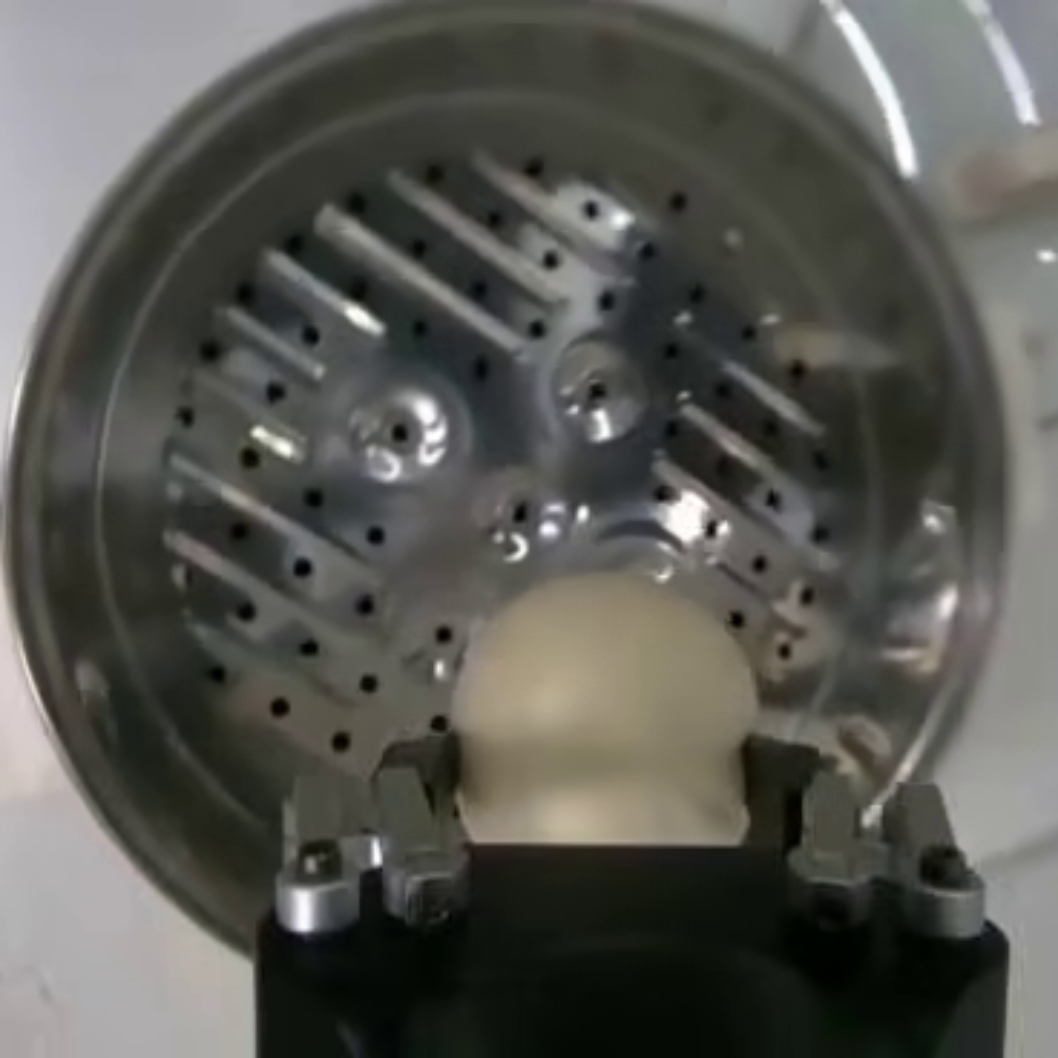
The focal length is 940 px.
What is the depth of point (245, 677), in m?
0.32
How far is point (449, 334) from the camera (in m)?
0.33
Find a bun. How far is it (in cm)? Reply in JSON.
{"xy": [608, 714], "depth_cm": 22.1}
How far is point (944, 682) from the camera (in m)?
0.30
